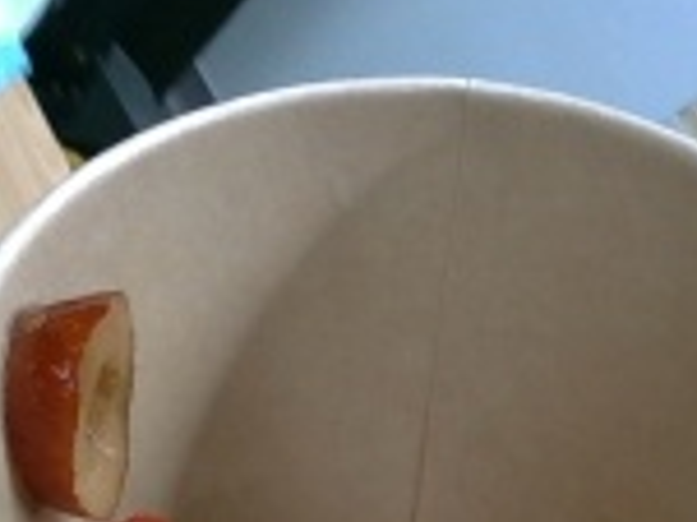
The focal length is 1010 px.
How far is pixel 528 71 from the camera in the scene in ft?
5.11

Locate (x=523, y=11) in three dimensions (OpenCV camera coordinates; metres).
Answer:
(0.262, -0.373, 1.563)

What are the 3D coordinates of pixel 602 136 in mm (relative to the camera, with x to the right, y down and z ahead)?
(25, -12, 101)

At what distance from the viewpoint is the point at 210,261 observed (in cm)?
10.3

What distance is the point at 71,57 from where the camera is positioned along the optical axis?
5.492 feet

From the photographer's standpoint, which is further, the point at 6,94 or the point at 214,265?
the point at 6,94

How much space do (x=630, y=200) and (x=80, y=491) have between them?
0.06 m

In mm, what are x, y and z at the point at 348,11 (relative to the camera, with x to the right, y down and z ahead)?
(-3, -423, 1762)

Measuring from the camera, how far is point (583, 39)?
150.5cm

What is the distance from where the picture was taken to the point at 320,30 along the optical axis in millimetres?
1800

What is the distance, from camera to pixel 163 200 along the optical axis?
0.09 metres

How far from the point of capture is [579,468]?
12.4 centimetres

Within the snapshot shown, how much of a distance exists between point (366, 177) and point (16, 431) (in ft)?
0.16

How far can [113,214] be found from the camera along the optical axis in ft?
0.30

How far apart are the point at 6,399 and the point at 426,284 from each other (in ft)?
0.19

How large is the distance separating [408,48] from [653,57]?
414mm

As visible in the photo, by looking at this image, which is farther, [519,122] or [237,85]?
[237,85]

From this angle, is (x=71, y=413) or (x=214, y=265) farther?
(x=214, y=265)

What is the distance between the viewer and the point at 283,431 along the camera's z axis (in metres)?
0.13

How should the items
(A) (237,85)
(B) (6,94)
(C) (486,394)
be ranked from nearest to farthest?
(C) (486,394)
(B) (6,94)
(A) (237,85)

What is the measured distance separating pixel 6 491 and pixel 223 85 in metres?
1.91

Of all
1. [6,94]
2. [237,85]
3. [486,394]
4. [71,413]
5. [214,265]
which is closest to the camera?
[71,413]

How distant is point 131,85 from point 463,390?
1.77 meters
